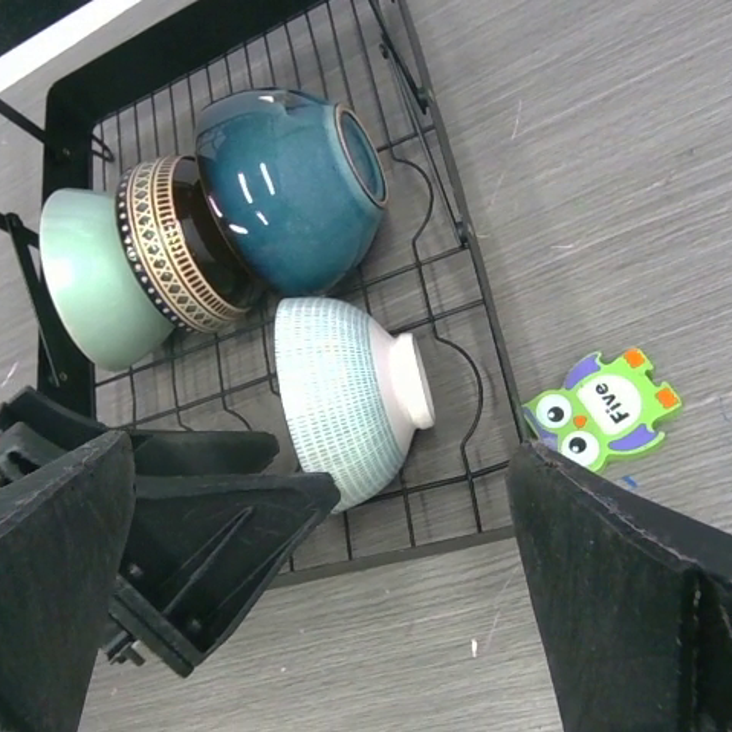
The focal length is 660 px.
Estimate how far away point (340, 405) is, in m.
0.290
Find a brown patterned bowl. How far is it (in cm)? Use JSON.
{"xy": [204, 289], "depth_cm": 37.0}
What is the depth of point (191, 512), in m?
0.230
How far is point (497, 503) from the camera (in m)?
0.349
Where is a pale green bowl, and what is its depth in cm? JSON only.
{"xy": [118, 327], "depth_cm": 39.0}
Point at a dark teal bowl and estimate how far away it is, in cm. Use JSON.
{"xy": [294, 179], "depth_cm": 32.8}
